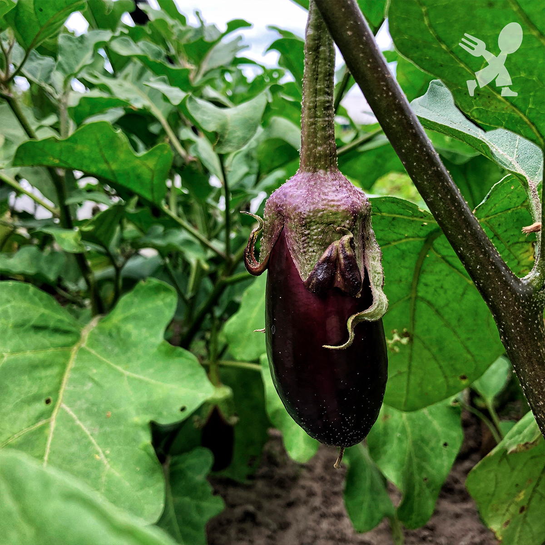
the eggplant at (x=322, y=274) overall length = 185 millimeters.
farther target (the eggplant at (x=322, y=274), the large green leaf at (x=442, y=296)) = The large green leaf.
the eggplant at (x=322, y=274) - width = 52 millimeters.
